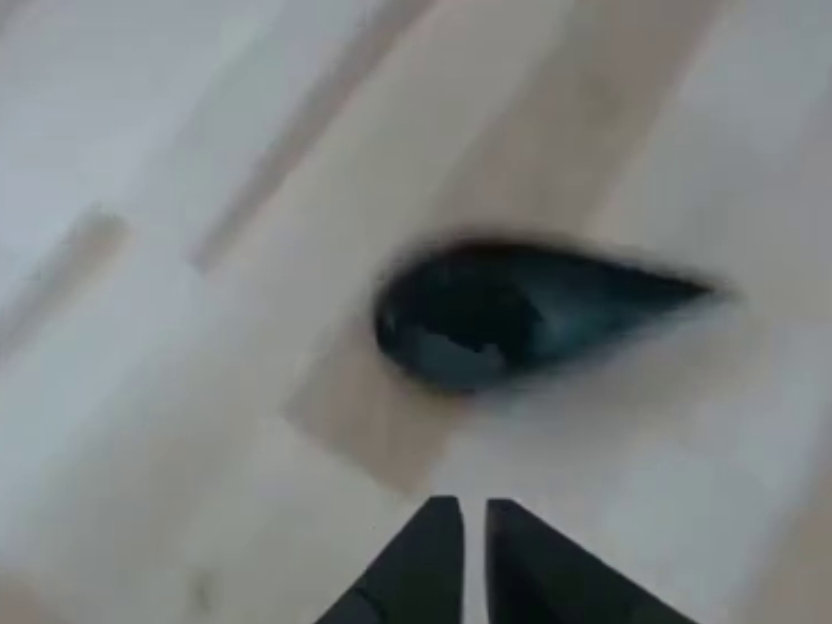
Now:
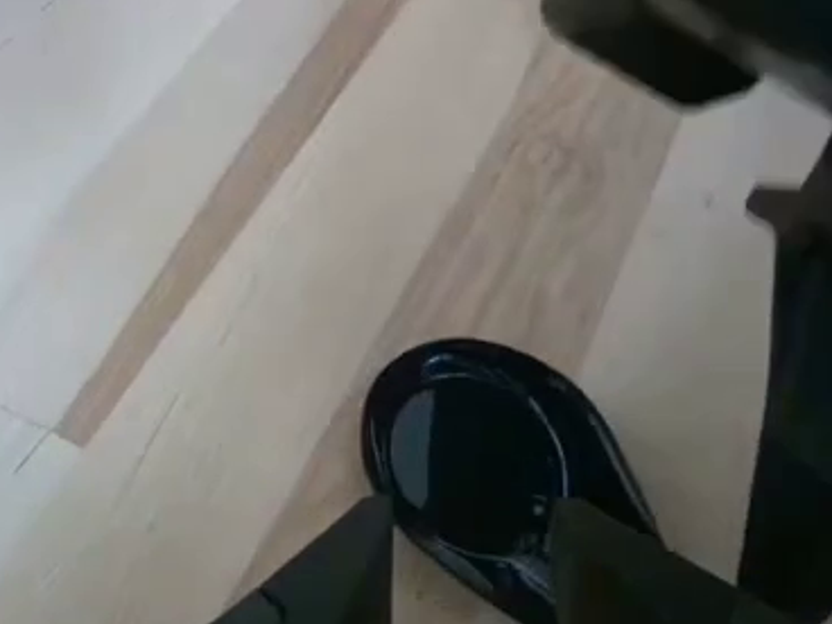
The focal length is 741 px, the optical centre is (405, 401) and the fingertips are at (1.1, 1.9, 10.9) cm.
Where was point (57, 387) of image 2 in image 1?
[189, 227]
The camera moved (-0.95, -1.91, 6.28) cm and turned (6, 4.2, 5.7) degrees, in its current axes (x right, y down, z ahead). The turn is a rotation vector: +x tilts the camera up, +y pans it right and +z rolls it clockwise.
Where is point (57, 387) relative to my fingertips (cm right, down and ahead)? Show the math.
Match in image 1: (189, 227)
Lens distortion: small
Without the rotation = (189, 227) rotated by (-6, -4.2, -5.7) degrees = (120, 329)
Parallax in x = 120 − 57 = 63 px
Pixels from centre = 120 − 405 = -285 px
Depth = (focal length × move right − pixels from centre × move ahead) / parallax = (741 × (-0.95) − (-285) × 6.28) / 63 = (-703.95 − (-1789.8)) / 63 = 1085.85 / 63 = 17.2 cm
Right of the camera = (x − centre x) × depth / focal length = (57 − 405) × 17.2 / 741 = -8.1 cm
Down from the camera = (y − centre y) × depth / focal length = (387 − 401) × 17.2 / 741 = -0.3 cm
From the fingertips = (right, down, depth) − fingertips = (-8.1, -0.3, 17.2) − (1.1, 1.9, 10.9) = (-9.2, -2.2, 6.3) cm
Between the fingers? no
